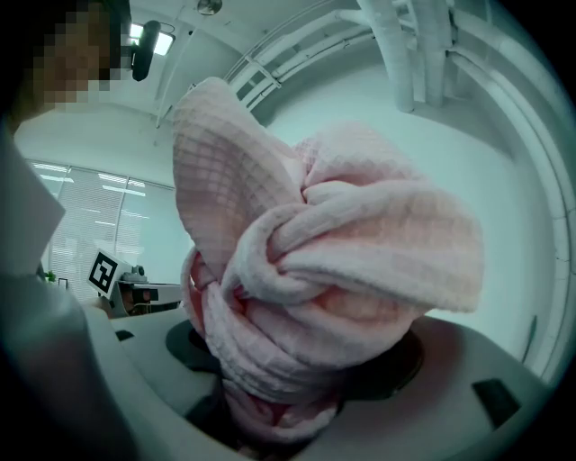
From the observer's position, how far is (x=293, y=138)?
3.301 ft

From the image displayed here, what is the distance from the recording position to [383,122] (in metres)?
0.524

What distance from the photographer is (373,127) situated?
566mm

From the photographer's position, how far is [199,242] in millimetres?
79

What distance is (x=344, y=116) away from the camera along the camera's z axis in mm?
699
